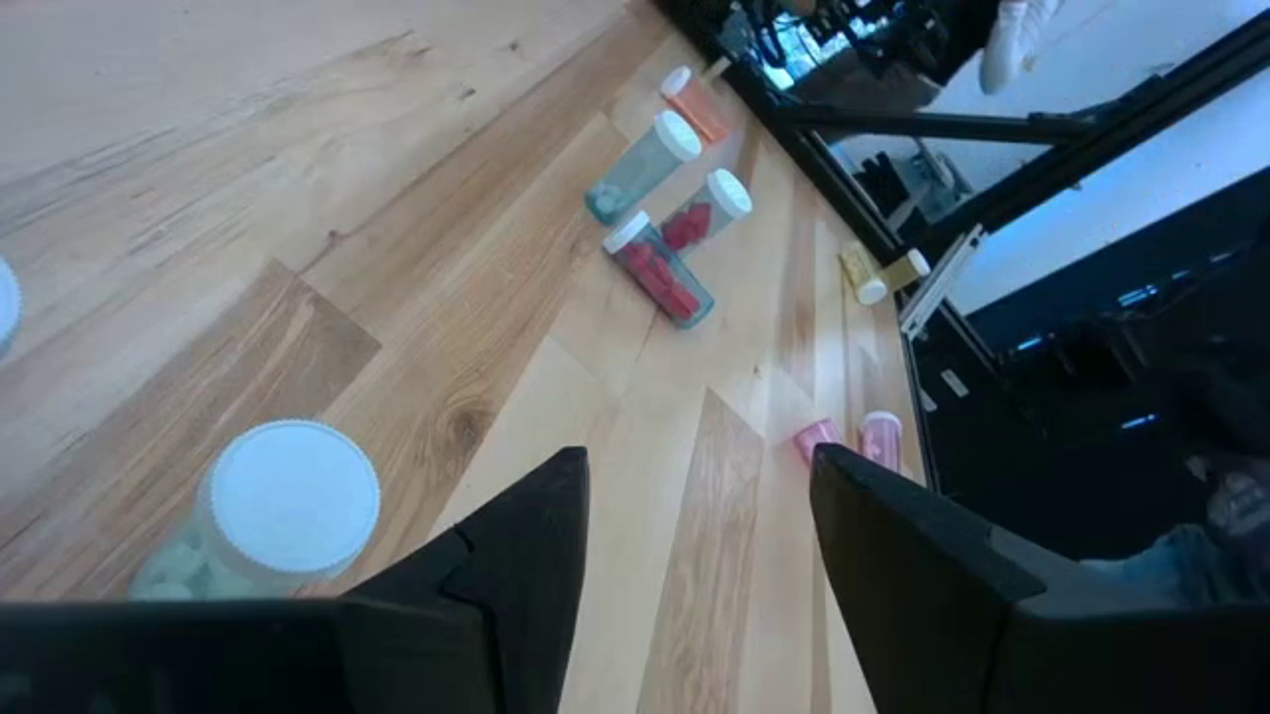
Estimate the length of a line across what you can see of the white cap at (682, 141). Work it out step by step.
Physical span ≈ 2.6 cm
Endpoints: (657, 116), (697, 155)
Span in the image = √((697 − 657)² + (155 − 116)²) = 56 px
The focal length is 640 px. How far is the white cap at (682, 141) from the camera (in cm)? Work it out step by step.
Depth = focal length × physical span / span in the image = 640 × 2.6 / 56 = 29.7 cm
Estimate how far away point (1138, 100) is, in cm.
58.8
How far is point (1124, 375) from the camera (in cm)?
74.9
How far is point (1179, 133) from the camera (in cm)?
65.0
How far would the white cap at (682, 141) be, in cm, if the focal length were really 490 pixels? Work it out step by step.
Depth = focal length × physical span / span in the image = 490 × 2.6 / 56 = 22.8 cm
